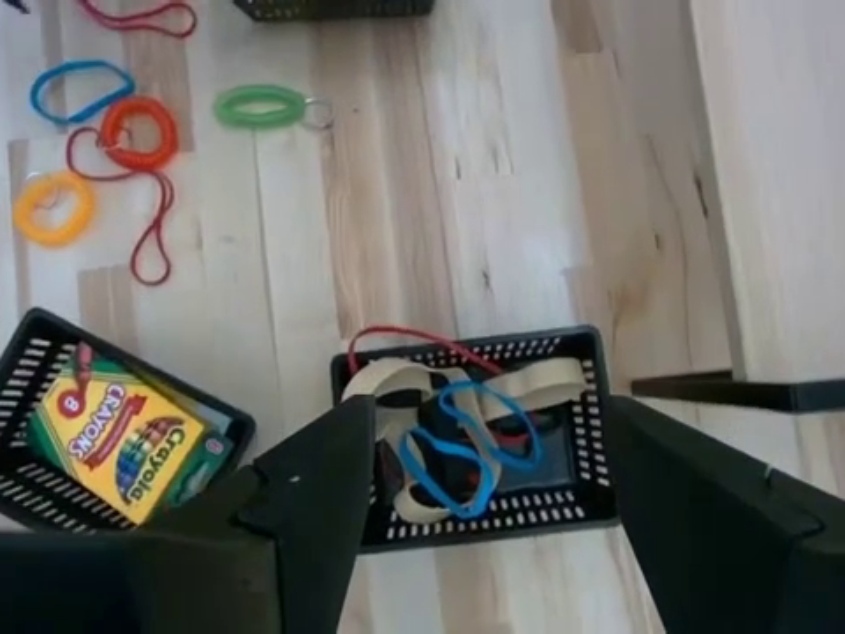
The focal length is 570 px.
Prompt: Grasp planning: width of the orange coil at pixel (x=131, y=106) in inches? Round it. Leave out the unit.
Response: 2

Prompt: Range to the orange coil at pixel (x=131, y=106) in inches? Round it. Leave out the unit.
Response: 16

Prompt: Give me the range from the camera to the yellow-and-green crayon box at pixel (x=143, y=451). Answer in inches. Round it. Leave out the unit.
Response: 14

